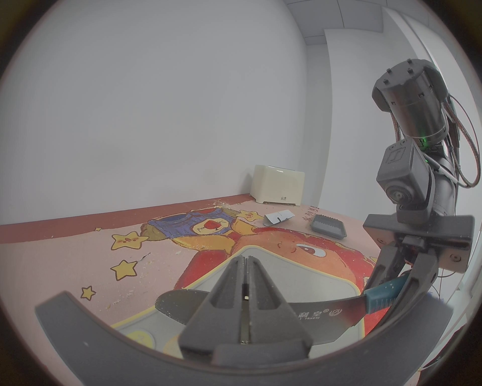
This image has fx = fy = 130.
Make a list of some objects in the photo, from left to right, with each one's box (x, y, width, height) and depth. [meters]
cream toaster: [250, 165, 55, 41]; 0.541 m
white paper piece: [263, 210, 31, 16]; 0.325 m
dark grey tray: [311, 215, 36, 24]; 0.359 m

